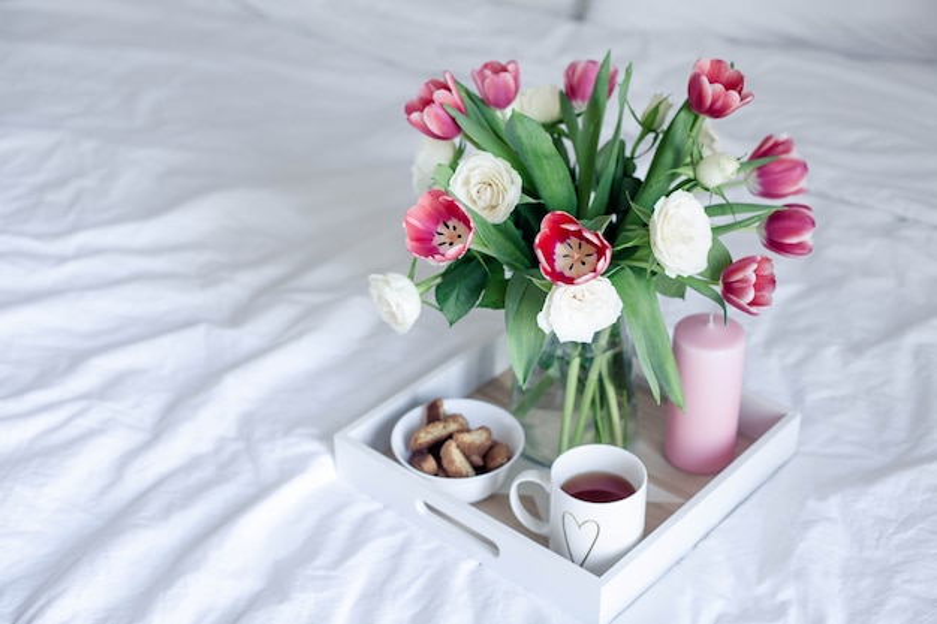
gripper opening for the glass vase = 0.1 m
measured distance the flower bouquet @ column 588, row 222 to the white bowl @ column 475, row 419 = 0.3 m
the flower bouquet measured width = 0.3 m
